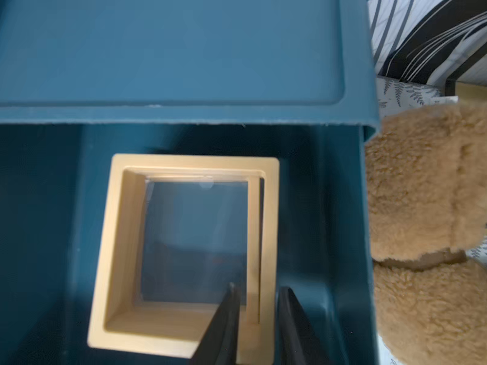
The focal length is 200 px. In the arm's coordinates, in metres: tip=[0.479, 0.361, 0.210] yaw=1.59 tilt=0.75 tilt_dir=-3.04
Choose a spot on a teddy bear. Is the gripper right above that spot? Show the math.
Teddy bear: at (460, 312)
Spot straight below the gripper: (259, 298)
Error right in the picture ≈ 0.152 m
Error up in the picture ≈ -0.023 m
Picture right, in the arm's axes = (cos(yaw), sin(yaw)) = (cos(1.59), sin(1.59)) = (-0.019, 1.000)
Picture up, in the arm's axes = (-sin(yaw), cos(yaw)) = (-1.000, -0.019)
Move = error right × picture right + error up × picture up = 0.152 × (-0.019, 1.000) + (-0.023) × (-1.000, -0.019) = (0.020, 0.152) m
Goal = tip + move = (0.479, 0.361) + (0.020, 0.152) = (0.499, 0.513) m
Distance to move = √(0.020² + 0.152²) = 0.153 m
Lined up (within 0.02 m)? 0.153 ≥ 0.02, so no
